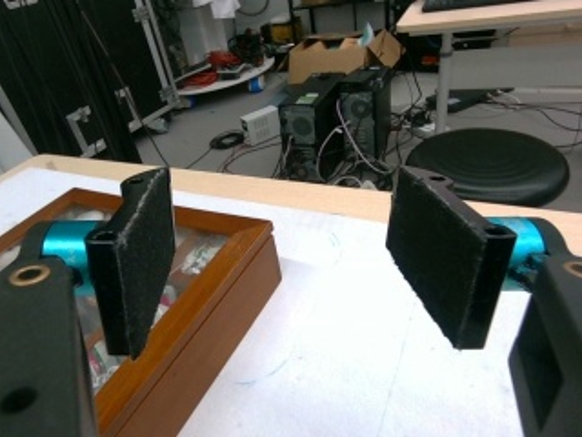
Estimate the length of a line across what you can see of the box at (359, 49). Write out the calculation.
Physical size ≈ 67.8 cm
Opposite edges: (290, 62), (399, 42)
Apparent size = sqrt((399 - 290)^2 + (62 - 42)^2) = 111 px
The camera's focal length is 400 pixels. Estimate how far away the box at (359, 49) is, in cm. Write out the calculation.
Depth = focal length * physical size / apparent size = 400 * 67.8 / 111 = 244.3 cm
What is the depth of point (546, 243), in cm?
8.1
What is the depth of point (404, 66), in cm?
256.5
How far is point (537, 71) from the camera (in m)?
1.395
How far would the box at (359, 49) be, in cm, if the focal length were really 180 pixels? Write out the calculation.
Depth = focal length * physical size / apparent size = 180 * 67.8 / 111 = 109.9 cm
